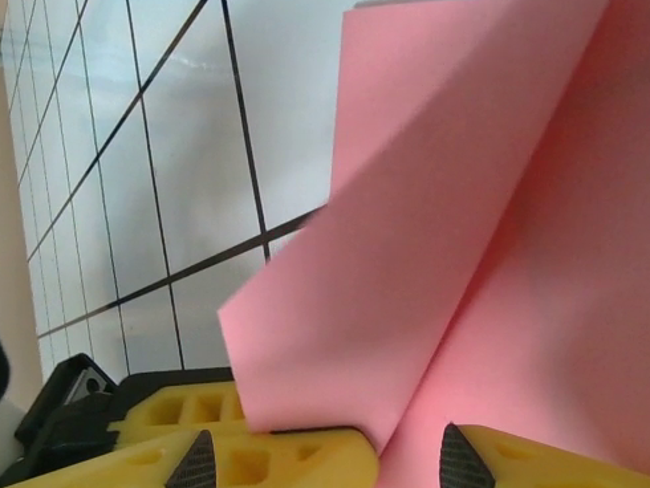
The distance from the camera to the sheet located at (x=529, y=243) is 10.4 centimetres.
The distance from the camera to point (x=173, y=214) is 25.2 centimetres.
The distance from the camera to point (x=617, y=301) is 9.1 centimetres.
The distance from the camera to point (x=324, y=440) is 12.3 centimetres.
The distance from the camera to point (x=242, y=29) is 18.6 centimetres.
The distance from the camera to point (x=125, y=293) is 33.0 centimetres.
